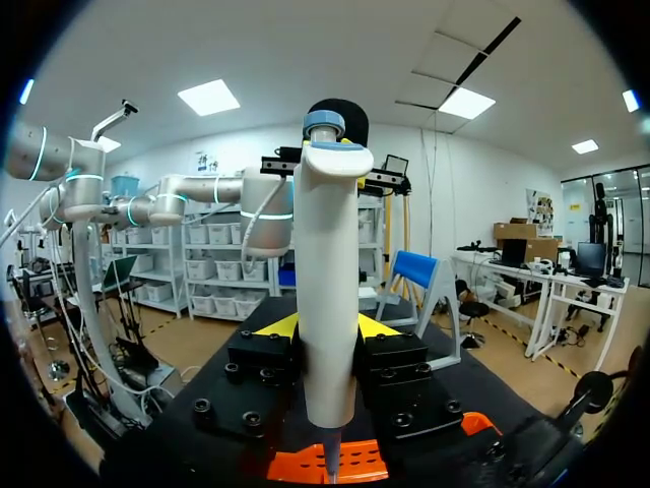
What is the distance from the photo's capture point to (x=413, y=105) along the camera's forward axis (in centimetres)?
213.1

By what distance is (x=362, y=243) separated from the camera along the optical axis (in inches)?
87.46

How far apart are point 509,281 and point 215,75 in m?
4.58

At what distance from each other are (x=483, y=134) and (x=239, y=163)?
3837 millimetres

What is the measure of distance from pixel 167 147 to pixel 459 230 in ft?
16.21

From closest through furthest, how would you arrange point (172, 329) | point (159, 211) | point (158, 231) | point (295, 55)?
point (159, 211)
point (295, 55)
point (172, 329)
point (158, 231)

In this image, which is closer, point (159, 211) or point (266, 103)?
point (159, 211)

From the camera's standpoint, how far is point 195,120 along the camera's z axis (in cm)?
219.3

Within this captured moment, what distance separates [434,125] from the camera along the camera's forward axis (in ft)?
8.45

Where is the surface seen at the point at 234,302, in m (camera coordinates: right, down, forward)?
(-1.070, 0.719, 2.161)

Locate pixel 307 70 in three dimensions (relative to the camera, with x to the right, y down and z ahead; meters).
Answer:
(-0.215, -1.609, 1.591)

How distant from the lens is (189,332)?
1.85 meters

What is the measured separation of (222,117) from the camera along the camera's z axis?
7.498 ft

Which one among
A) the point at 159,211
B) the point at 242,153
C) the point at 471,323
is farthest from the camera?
the point at 242,153

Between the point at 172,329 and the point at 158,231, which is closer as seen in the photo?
the point at 172,329

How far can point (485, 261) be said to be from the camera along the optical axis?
6.023ft

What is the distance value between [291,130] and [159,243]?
2364 millimetres

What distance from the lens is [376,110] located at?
7.744 feet

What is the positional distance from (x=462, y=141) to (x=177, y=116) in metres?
4.27

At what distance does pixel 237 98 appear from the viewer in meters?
1.92

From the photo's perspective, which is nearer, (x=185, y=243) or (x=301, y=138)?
(x=185, y=243)

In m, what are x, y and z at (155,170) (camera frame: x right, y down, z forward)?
(-3.001, -1.174, 2.658)

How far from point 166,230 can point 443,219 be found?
148.79 inches
